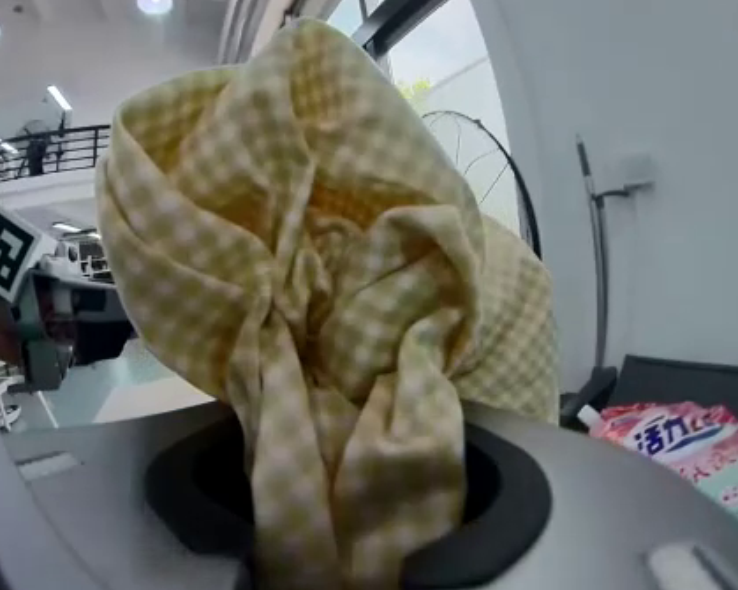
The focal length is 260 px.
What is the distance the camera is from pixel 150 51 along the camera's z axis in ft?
8.443

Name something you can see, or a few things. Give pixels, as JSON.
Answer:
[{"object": "yellow cloth", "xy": [321, 256]}]

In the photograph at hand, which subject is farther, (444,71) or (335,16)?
(335,16)

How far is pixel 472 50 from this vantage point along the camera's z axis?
101.0cm

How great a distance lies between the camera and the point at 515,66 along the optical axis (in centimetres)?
64.6

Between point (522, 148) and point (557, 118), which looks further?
point (522, 148)

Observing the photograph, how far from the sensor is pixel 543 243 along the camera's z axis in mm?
776

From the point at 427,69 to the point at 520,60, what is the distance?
2.942 feet

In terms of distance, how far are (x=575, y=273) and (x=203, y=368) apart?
0.937 m

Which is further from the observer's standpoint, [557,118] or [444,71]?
[444,71]

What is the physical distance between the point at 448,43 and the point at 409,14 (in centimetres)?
39.4

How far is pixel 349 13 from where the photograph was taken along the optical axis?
1.536 m

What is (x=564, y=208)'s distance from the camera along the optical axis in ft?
2.272

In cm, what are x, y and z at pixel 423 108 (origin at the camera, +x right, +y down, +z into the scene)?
(35.5, -113.0, 138.5)

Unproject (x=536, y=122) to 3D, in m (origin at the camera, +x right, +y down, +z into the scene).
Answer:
(0.549, -0.531, 0.674)

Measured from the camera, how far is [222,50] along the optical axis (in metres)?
3.055

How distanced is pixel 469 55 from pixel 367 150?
1.628m

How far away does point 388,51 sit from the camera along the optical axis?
1.445 meters
